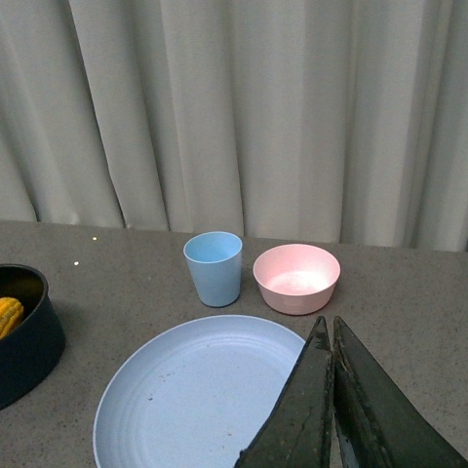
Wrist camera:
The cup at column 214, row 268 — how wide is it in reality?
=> 6.8 centimetres.
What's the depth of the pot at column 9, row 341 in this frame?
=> 38.0 centimetres.
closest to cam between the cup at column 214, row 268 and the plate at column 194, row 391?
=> The plate.
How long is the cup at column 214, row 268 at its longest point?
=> 10.4 centimetres.
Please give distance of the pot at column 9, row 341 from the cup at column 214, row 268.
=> 22.2 centimetres.
